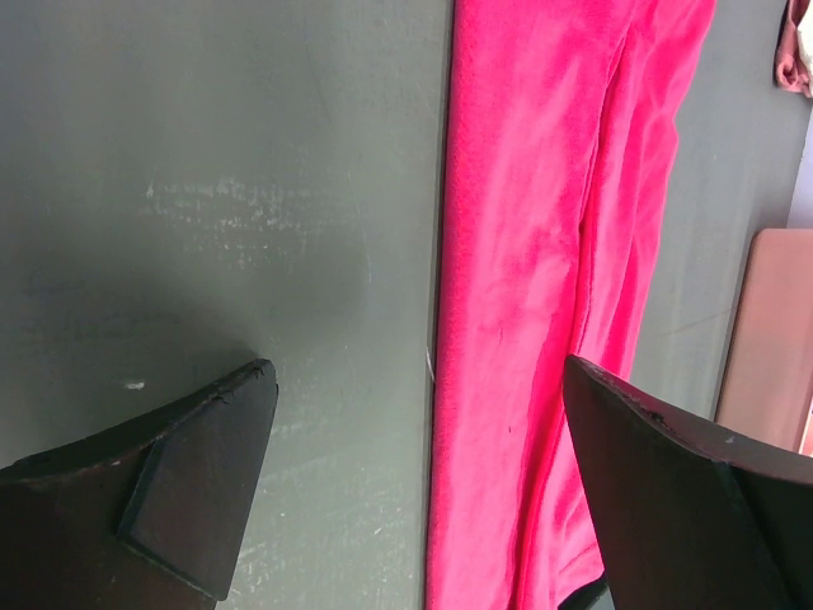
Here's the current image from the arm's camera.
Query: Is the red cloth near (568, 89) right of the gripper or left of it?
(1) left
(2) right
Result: 2
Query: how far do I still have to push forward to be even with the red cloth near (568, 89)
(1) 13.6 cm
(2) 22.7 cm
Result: 1
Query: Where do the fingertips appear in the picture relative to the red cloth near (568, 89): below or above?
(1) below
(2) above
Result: 1
